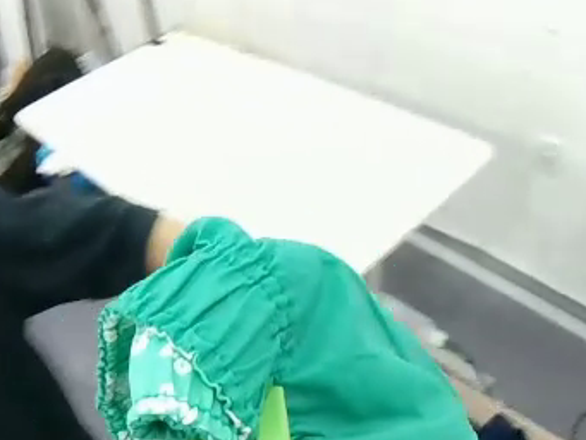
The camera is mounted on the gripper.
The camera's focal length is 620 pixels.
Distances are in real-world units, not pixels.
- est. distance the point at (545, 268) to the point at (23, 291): 5.8 feet
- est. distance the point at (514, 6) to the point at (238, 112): 2.6 feet
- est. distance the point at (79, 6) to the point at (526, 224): 8.7 feet
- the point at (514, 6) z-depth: 5.1 feet
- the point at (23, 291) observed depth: 2.1 feet
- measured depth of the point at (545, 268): 6.5 feet
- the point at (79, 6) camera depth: 10.6 feet
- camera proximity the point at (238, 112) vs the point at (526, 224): the point at (238, 112)
